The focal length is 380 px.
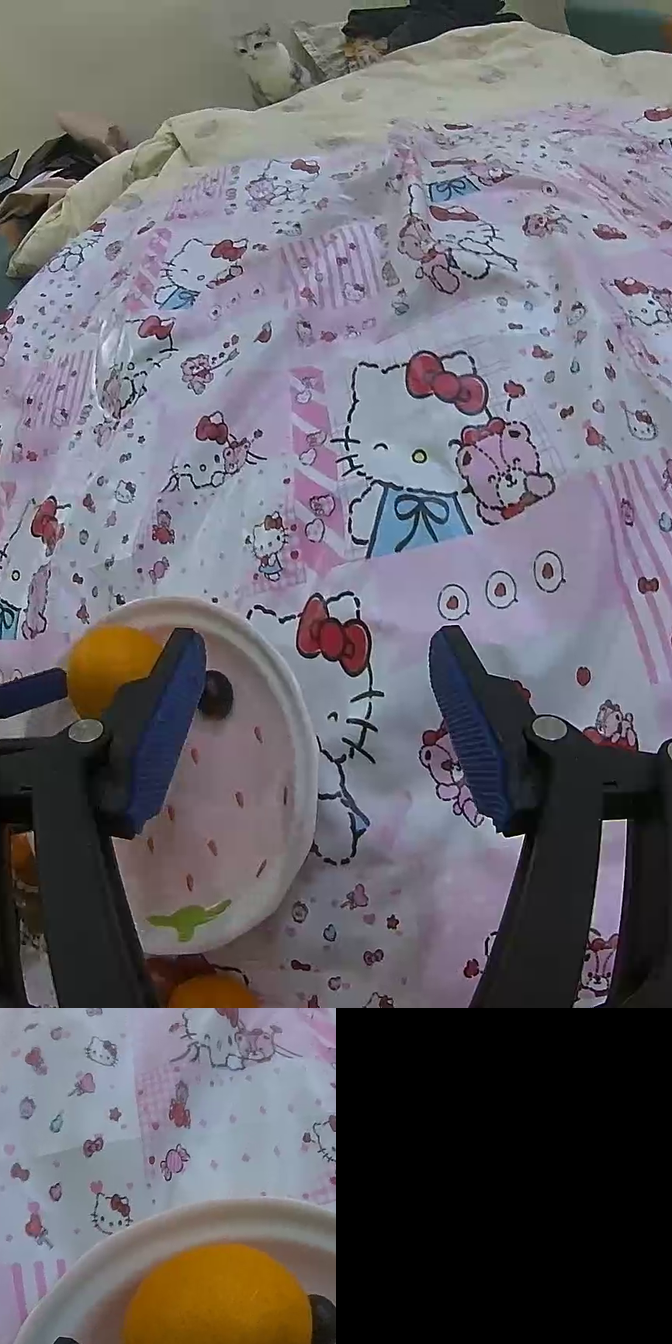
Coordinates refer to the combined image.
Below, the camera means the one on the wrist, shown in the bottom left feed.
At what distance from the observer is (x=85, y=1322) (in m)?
0.127

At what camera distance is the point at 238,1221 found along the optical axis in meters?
0.141

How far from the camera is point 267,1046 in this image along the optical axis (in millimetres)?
201

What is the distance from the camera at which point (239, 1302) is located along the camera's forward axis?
0.098 metres

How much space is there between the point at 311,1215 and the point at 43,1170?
0.377 feet

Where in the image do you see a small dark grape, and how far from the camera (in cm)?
(324, 1321), 13.2 cm

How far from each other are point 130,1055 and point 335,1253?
0.134 metres

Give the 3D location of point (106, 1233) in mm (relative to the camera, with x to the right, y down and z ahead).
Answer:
(-26, 23, 152)

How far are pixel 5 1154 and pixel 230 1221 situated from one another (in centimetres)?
10.3

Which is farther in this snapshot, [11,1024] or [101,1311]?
[11,1024]

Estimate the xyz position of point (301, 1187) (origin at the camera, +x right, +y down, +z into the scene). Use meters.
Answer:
(0.061, 0.004, 0.165)

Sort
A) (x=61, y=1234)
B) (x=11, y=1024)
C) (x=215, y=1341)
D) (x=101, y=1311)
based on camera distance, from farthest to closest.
(x=11, y=1024) > (x=61, y=1234) > (x=101, y=1311) > (x=215, y=1341)

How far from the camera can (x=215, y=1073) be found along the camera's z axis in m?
0.187

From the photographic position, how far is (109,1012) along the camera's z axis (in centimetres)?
19.3

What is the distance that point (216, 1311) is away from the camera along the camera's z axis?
9.9 cm

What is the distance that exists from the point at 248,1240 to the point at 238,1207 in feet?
0.045

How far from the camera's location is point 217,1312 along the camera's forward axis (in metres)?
0.099

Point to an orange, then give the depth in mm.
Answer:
(216,1335), 97 mm

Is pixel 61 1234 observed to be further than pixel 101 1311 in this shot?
Yes
